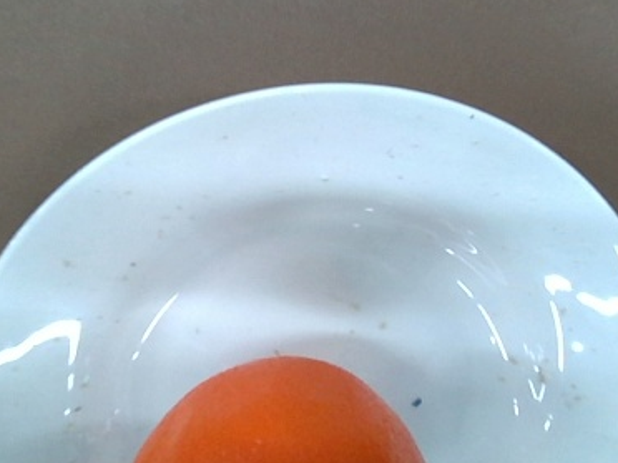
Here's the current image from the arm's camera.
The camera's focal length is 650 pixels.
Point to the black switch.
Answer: I can't tell, because I don't see any black switch.
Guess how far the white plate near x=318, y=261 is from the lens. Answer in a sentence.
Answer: From where the picture was taken, the white plate near x=318, y=261 is about 21.5 cm away.
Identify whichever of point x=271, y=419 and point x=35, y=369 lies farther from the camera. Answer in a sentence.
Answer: Between point x=271, y=419 and point x=35, y=369, the object deeper in the scene is point x=35, y=369.
